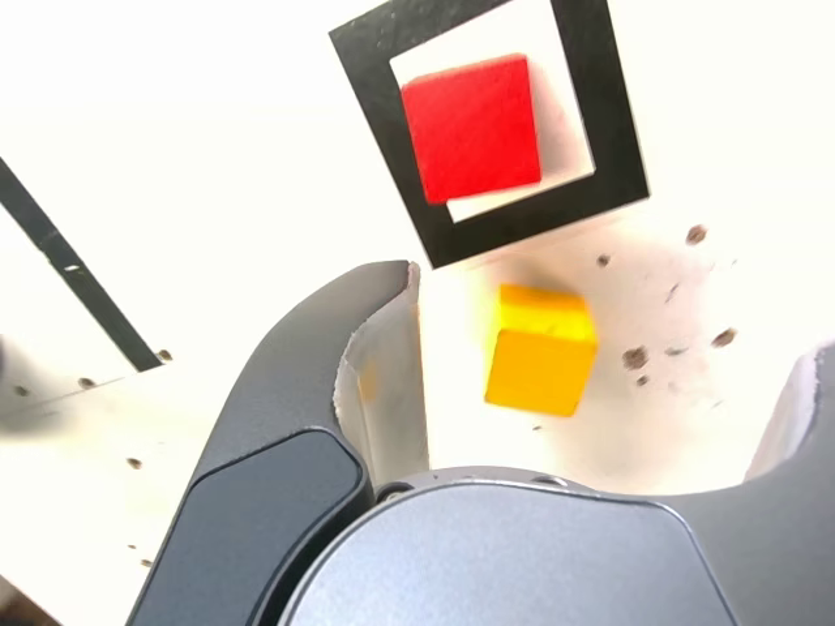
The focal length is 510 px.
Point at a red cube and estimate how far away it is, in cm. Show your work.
Location: (472, 128)
Edges: (462, 68), (487, 192)
Apparent span = √((487 − 462)² + (192 − 68)²) = 126 px
Physical span ≈ 4.0 cm
Distance from the camera = focal length × physical span / apparent span = 510 × 4.0 / 126 = 16.2 cm
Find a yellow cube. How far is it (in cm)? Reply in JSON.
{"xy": [538, 348], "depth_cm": 20.3}
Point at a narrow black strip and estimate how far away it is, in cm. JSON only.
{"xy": [78, 279], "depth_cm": 27.0}
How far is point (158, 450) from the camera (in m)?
0.33
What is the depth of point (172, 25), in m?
0.20
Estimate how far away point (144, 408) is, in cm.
31.3
